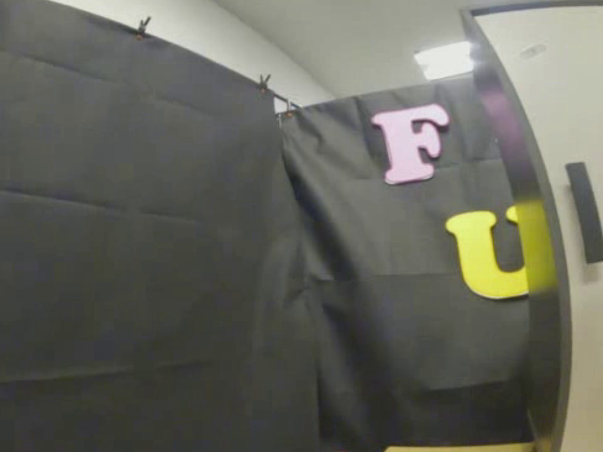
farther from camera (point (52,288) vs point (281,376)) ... Point (281,376)
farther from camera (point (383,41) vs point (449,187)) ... Point (383,41)
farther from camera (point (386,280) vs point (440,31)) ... Point (440,31)
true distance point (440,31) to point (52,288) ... 3.85m
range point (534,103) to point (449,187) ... 0.93m
